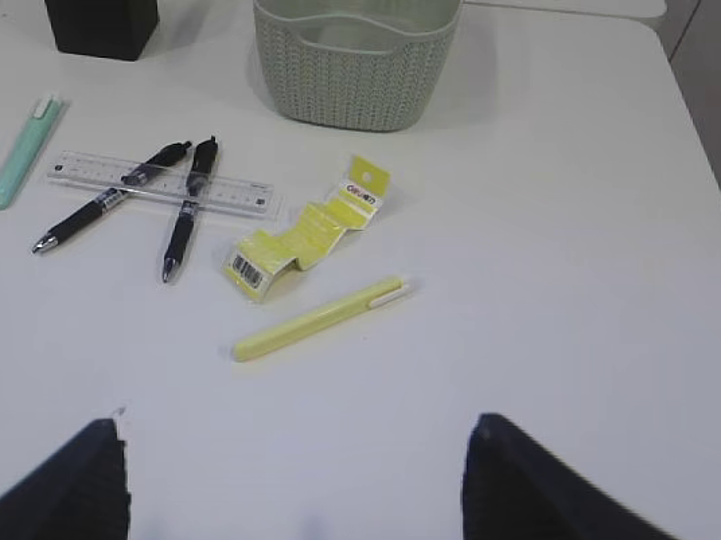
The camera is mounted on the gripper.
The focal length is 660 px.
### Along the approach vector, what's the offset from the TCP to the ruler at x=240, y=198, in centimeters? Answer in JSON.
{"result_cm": 35.1}

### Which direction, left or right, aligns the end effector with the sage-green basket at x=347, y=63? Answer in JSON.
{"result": "right"}

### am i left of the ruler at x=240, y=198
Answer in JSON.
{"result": false}

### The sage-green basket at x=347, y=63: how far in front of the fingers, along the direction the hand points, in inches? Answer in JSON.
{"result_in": 15.8}

